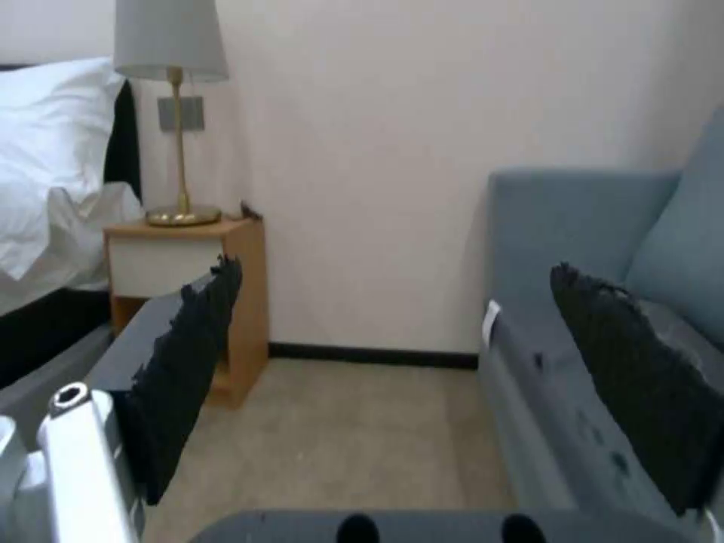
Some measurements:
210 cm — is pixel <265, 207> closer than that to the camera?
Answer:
Yes.
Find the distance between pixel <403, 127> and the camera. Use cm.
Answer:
130 cm.
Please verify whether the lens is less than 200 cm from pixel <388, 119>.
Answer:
Yes.
